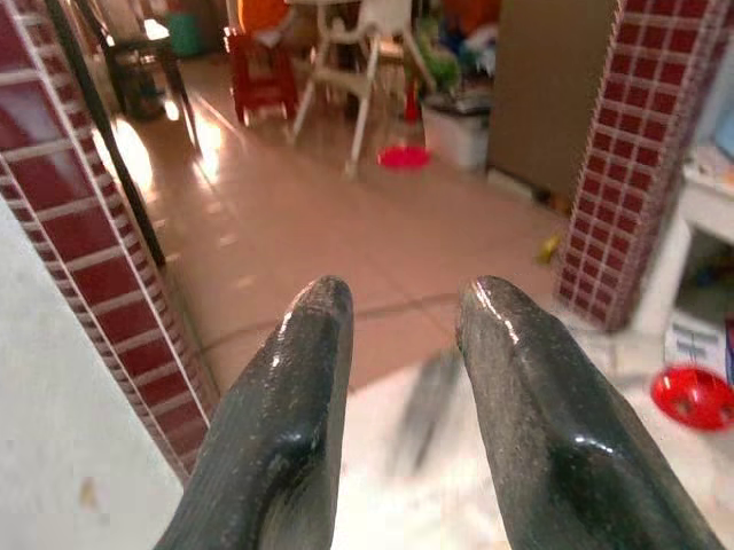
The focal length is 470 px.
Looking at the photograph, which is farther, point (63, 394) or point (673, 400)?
point (673, 400)

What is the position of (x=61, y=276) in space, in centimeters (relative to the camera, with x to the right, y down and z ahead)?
(-28.6, 0.6, 42.4)

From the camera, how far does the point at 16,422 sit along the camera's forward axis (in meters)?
0.47

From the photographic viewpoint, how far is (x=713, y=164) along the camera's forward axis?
91.0 cm

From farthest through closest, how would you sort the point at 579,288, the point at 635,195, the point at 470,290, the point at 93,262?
the point at 579,288 > the point at 635,195 > the point at 93,262 > the point at 470,290

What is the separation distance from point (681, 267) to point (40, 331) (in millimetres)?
1127

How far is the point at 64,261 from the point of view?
1.372 ft

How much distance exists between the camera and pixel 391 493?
34.86 inches

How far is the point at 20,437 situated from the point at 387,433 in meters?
0.66

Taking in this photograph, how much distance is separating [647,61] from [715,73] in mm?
116

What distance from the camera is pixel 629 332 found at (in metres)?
1.19

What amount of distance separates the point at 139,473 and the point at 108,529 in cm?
10.3

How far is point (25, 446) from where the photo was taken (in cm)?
49.2

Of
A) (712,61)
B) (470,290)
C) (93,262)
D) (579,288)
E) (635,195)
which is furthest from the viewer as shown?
(579,288)

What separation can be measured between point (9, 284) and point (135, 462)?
27.9 cm

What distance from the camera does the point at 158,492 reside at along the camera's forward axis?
24.24 inches

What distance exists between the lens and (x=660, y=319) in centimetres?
109.5

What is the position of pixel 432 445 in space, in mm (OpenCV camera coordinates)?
(125, 361, 961)

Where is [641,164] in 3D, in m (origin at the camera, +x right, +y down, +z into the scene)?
(0.555, -0.219, 0.960)

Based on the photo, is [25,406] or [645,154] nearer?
[25,406]

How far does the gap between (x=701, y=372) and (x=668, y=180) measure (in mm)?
415

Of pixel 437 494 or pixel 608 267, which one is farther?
pixel 608 267

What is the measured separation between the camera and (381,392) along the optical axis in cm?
107.5
